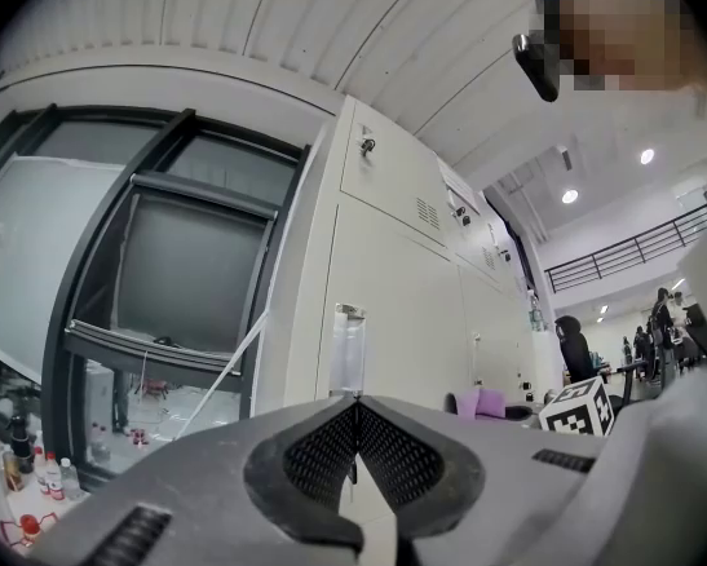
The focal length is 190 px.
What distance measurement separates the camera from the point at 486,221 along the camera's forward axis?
25.98 inches

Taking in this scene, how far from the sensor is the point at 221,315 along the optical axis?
0.827 m

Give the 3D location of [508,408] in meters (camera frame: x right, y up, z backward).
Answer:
(0.255, -0.203, -0.231)

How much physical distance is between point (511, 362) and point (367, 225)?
21.19 inches

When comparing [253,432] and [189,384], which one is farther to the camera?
[189,384]

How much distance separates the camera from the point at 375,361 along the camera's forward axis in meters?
0.222

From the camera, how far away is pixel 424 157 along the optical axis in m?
0.539

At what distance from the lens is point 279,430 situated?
64mm

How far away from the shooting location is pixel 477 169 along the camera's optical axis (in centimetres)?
139.9

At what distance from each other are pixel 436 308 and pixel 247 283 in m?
0.897

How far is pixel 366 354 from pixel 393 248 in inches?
6.71

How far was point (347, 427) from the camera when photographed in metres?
0.089

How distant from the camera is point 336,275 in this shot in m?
0.235

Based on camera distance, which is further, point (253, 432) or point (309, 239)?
point (309, 239)

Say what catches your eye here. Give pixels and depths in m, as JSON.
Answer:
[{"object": "locker handle", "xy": [347, 350], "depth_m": 0.209}]

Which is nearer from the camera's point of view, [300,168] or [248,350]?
[248,350]

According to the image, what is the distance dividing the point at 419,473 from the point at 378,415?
34 millimetres

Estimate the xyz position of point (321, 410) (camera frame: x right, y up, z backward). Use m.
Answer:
(-0.017, -0.065, -0.087)
